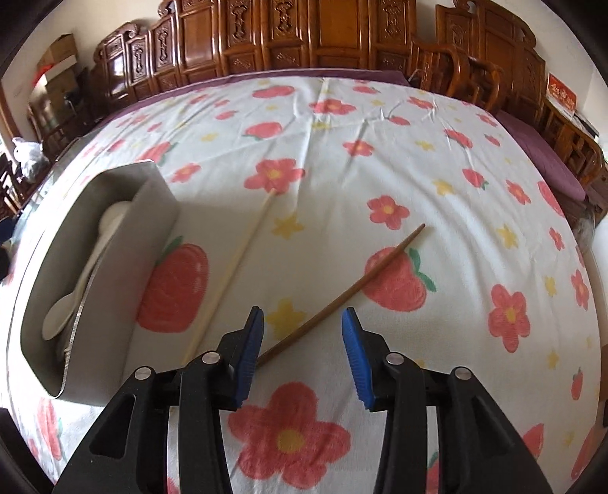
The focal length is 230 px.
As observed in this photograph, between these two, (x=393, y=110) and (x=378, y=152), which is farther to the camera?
(x=393, y=110)

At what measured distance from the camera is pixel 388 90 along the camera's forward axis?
0.345 meters

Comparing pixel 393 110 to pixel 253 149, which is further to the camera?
pixel 393 110

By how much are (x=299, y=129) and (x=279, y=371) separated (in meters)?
0.260

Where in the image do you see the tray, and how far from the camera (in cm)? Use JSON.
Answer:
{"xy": [114, 266], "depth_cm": 12.0}

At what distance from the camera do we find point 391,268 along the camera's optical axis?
0.507 feet

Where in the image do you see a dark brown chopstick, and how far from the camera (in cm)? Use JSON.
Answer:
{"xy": [350, 293], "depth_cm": 14.7}

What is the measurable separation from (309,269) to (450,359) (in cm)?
11.4

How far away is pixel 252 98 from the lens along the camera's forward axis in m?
0.336

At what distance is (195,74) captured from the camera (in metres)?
0.862

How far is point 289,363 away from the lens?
12.6 cm

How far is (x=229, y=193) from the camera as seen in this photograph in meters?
0.203

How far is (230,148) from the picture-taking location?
0.247m

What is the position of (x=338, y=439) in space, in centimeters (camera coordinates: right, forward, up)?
(2.0, 10.0, -10.2)

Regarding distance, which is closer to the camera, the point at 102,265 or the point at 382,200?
the point at 102,265

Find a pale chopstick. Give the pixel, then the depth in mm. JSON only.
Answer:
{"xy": [243, 243], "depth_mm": 172}

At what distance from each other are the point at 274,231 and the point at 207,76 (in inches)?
49.03

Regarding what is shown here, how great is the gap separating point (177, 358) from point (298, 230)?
127 millimetres

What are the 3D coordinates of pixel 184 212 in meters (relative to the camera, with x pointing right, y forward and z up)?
(-0.110, 0.196, 0.040)

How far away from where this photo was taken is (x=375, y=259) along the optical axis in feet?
0.521
